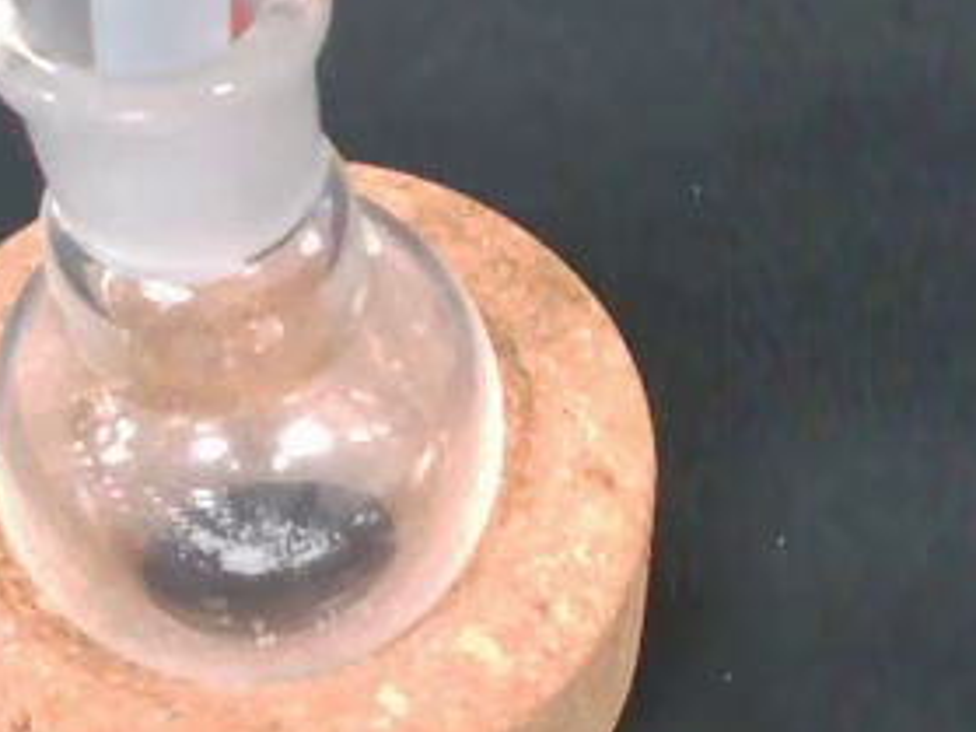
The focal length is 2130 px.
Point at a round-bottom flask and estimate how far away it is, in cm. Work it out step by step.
Location: (243, 411)
Endpoints: (27, 291), (454, 277)
Size in the image = √((454 − 27)² + (291 − 277)²) = 427 px
Actual size ≈ 4.1 cm
Depth = focal length × actual size / size in the image = 2130 × 4.1 / 427 = 20.5 cm
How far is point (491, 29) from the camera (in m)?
0.291
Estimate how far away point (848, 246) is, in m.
0.268
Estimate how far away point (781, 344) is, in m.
0.259
